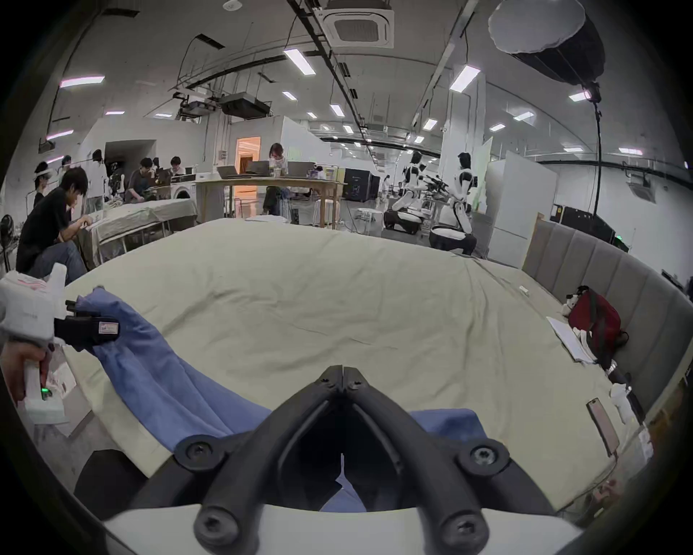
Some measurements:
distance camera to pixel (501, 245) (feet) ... 8.3
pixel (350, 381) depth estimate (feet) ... 0.3
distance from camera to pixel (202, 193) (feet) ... 6.4
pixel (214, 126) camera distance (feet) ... 15.7
